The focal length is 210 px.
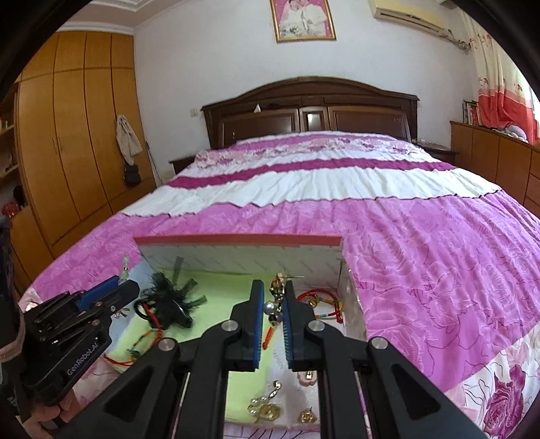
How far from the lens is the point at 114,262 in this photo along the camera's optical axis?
332 millimetres

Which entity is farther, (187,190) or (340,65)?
(340,65)

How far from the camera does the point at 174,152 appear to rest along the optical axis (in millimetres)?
2032

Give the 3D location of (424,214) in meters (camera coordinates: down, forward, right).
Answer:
(-0.044, 0.350, 0.328)

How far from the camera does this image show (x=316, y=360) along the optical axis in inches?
2.50

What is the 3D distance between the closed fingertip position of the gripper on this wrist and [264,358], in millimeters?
94

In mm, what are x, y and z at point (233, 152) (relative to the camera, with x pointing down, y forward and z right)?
(-558, 1317, -255)

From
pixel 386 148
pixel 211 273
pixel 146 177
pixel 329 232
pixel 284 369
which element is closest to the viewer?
pixel 284 369

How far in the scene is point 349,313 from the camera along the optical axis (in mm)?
179

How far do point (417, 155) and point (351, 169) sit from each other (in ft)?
2.021

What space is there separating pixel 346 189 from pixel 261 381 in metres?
0.483

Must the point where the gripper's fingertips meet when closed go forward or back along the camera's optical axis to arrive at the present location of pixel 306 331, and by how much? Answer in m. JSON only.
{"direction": "back", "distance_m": 0.055}

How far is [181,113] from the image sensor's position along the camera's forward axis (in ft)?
5.855

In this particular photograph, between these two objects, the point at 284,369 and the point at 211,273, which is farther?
the point at 211,273

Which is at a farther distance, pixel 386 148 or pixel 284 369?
pixel 386 148

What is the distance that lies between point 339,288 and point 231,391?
0.517 feet

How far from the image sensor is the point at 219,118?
1741 mm

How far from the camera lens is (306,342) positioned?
72 mm

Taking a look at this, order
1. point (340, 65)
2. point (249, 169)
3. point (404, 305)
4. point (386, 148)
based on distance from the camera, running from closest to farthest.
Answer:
point (404, 305) → point (249, 169) → point (386, 148) → point (340, 65)

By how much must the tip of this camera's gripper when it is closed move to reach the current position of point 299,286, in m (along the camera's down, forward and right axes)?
(0.025, 0.113, 0.033)

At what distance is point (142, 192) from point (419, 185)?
248.6 centimetres

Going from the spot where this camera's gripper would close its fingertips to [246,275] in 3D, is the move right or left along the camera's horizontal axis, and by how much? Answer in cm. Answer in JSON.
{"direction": "left", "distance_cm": 3.0}

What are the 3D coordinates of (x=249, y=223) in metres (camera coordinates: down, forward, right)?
(-0.023, 0.409, -0.042)

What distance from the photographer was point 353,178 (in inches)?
22.73

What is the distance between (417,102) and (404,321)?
7.181ft

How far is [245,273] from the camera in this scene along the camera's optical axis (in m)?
0.247

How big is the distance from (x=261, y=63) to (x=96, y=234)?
1908mm
